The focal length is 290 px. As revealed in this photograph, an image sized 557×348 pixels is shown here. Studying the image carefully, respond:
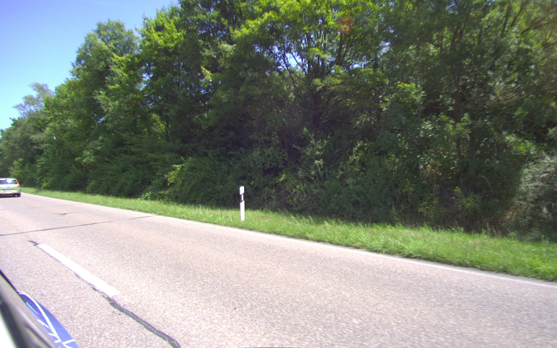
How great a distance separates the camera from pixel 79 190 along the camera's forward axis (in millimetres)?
29662

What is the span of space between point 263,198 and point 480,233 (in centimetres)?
802

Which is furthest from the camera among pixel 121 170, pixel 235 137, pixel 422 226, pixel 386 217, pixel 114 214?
pixel 121 170

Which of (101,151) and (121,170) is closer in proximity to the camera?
(121,170)

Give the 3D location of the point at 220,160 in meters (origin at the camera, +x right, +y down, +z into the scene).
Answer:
(-3.25, -0.74, 17.41)

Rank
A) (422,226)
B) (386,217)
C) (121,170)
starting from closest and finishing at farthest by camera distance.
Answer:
(422,226), (386,217), (121,170)

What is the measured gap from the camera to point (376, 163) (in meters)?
11.7

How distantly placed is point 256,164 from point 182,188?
6.07m

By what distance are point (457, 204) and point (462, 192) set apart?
2.56 feet

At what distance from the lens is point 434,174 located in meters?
9.89

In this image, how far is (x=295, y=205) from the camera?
40.0 feet

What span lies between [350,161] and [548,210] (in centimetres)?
660

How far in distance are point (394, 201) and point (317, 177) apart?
3118 mm

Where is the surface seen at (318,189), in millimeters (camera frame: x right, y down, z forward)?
(1856, 689, 12142)

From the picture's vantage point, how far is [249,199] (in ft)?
48.4

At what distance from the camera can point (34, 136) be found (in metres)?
43.6

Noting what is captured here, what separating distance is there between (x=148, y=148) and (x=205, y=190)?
1013cm

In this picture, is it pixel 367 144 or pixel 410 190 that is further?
pixel 367 144

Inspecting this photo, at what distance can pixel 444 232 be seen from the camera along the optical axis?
8.27 meters

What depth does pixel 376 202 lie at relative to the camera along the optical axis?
10148 mm

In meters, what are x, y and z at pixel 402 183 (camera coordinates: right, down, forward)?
(4.92, 0.39, 11.10)

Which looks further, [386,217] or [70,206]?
[70,206]

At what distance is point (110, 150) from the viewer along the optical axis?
82.5 ft
